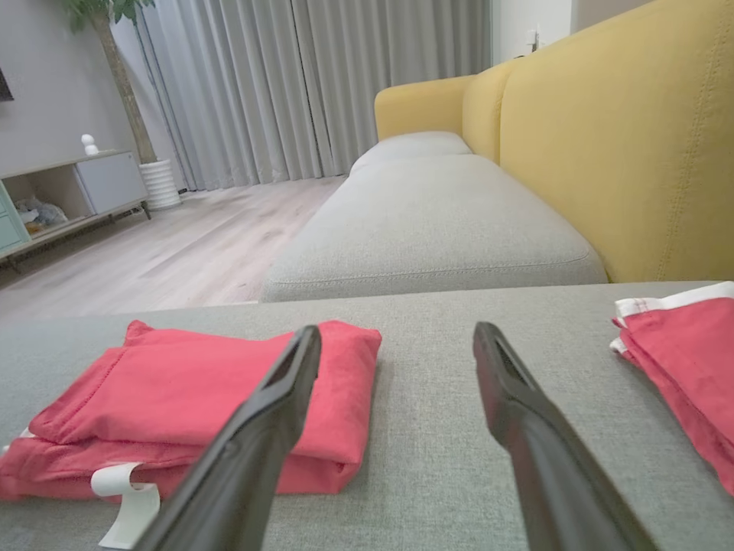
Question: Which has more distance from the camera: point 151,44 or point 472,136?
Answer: point 151,44

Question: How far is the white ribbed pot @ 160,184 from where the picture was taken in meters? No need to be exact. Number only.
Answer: 3.1

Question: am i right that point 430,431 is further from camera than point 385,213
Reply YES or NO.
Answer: NO

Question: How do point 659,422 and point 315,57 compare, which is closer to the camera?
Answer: point 659,422

